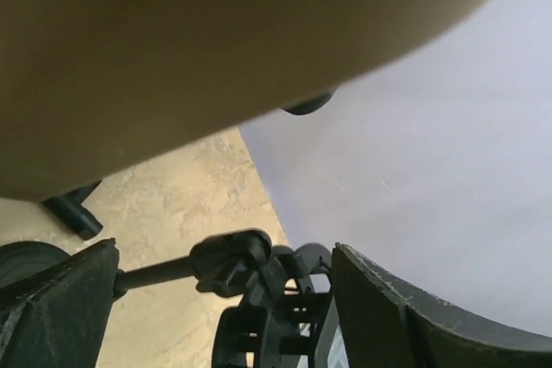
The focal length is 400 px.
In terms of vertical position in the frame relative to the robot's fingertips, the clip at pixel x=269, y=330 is further down.
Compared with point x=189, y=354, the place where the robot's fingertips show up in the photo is higher.
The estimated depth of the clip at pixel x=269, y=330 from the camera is 0.17 m.
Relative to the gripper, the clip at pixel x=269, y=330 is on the right.
